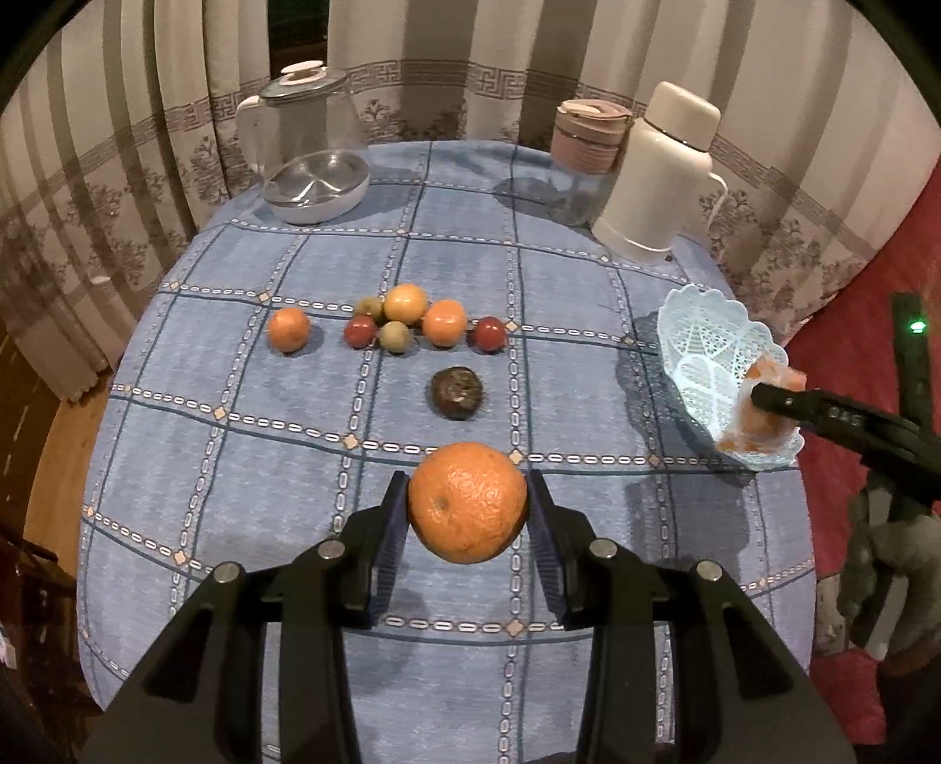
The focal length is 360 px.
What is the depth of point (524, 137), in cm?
50.9
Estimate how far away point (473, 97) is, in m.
0.405
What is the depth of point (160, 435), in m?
0.232
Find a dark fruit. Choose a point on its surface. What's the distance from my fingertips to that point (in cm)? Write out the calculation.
Where the fingertips would meet: at (467, 481), depth ~ 13.1 cm
Dark fruit: at (457, 392), depth ~ 27.4 cm
Forward = object depth - fingertip depth = 27.4 - 13.1 = 14.3 cm
Right of the fingertips ~ -0.7 cm
Down from the fingertips ~ -3.1 cm
Total distance = sqrt(forward**2 + right**2 + down**2) = sqrt(14.3**2 + (-0.7)**2 + (-3.1)**2) = 14.6 cm
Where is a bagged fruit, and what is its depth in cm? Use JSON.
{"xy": [764, 376], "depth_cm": 19.7}
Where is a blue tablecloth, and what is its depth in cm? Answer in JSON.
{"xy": [234, 446], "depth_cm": 24.8}
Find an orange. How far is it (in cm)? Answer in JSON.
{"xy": [467, 500], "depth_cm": 10.2}
